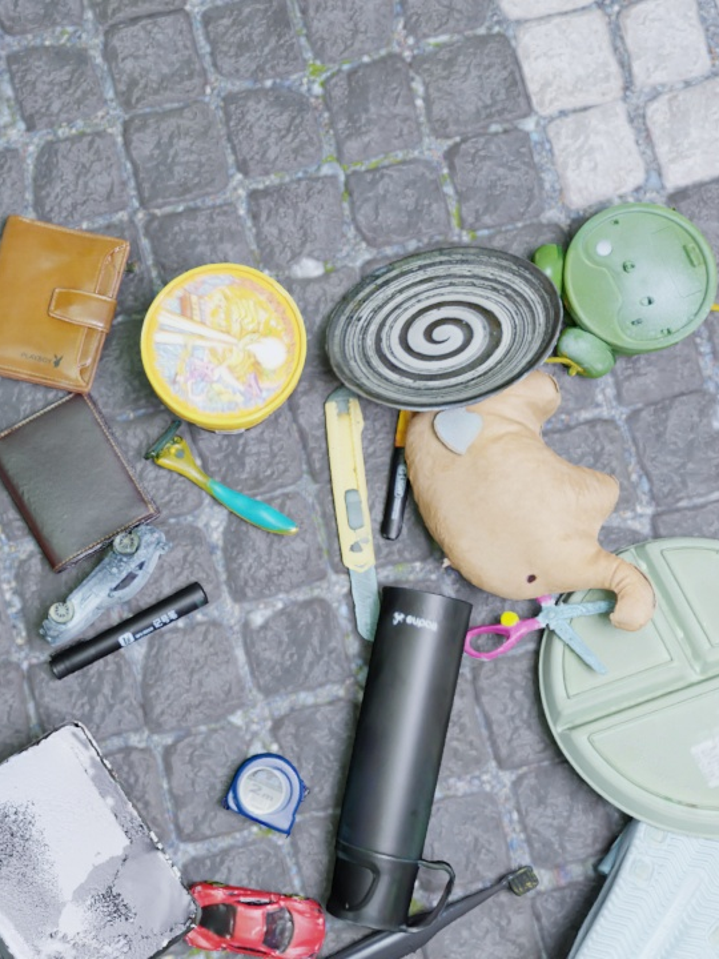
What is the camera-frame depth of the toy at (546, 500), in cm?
91.1
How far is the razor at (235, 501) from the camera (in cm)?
95.4
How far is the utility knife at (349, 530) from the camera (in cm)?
95.9
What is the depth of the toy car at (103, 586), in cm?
93.3
